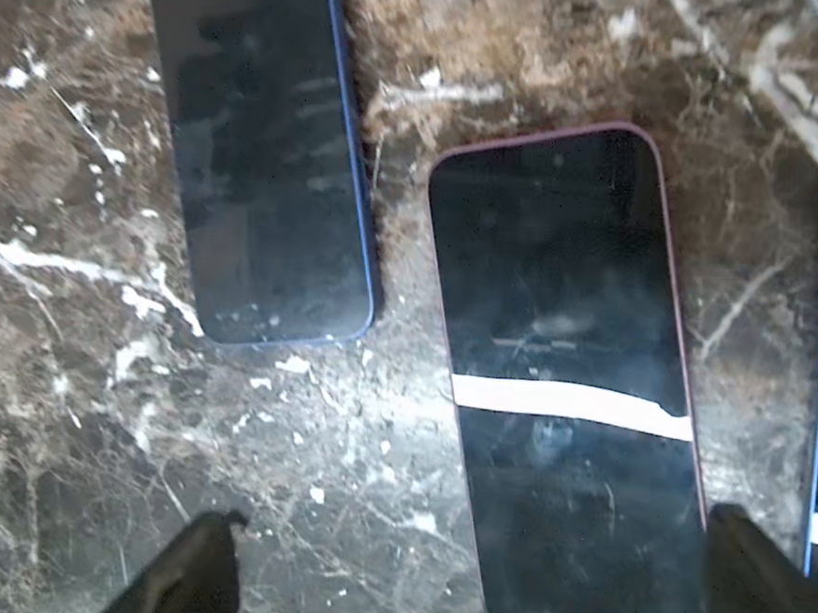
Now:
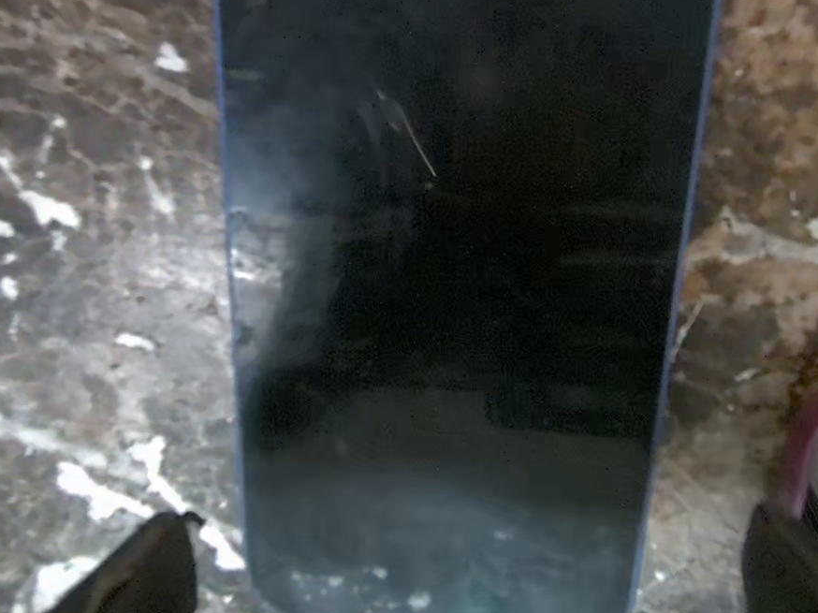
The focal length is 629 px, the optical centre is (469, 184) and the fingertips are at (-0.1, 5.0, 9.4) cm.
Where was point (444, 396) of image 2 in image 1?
[265, 199]
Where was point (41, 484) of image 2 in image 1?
[116, 301]
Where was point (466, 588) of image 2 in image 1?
[294, 308]
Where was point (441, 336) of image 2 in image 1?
[257, 165]
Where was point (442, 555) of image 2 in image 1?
[279, 289]
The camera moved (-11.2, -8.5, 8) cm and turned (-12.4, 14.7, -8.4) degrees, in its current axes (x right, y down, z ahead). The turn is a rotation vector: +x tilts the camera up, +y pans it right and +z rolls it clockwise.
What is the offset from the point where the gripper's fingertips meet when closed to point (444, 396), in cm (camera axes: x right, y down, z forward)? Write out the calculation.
Match in image 1: (265, 199)
Lens distortion: small
Corrected for the turn = (265, 199) rotated by (12.4, -14.7, 8.4) degrees = (68, 5)
Parallax in y = 5 - 396 = -391 px
Pixels from centre = 5 - 184 = -179 px
Depth = (focal length * move down - pixels from centre * move ahead) / parallax = (629 * (-8.5) - (-179) * 8) / (-391) = (-5346.5 - (-1432)) / (-391) = -3914.5 / (-391) = 10.0 cm
Right of the camera: about -0.4 cm
Down from the camera: about 3.2 cm
From the fingertips = (right, down, depth) - fingertips = (-0.4, 3.2, 10.0) - (-0.1, 5.0, 9.4) = (-0.3, -1.8, 0.6) cm
Between the fingers? maybe
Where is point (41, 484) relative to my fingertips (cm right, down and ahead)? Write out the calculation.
Match in image 1: (116, 301)
Lens distortion: small
Corrected for the turn = (116, 301) rotated by (12.4, -14.7, 8.4) degrees = (-140, 97)
Parallax in y = 97 - 484 = -387 px
Pixels from centre = 97 - 184 = -87 px
Depth = (focal length * move down - pixels from centre * move ahead) / parallax = (629 * (-8.5) - (-87) * 8) / (-387) = (-5346.5 - (-696)) / (-387) = -4650.5 / (-387) = 12.0 cm
Right of the camera: about -8.2 cm
Down from the camera: about 5.4 cm
From the fingertips = (right, down, depth) - fingertips = (-8.2, 5.4, 12.0) - (-0.1, 5.0, 9.4) = (-8.1, 0.4, 2.6) cm
Between the fingers? no
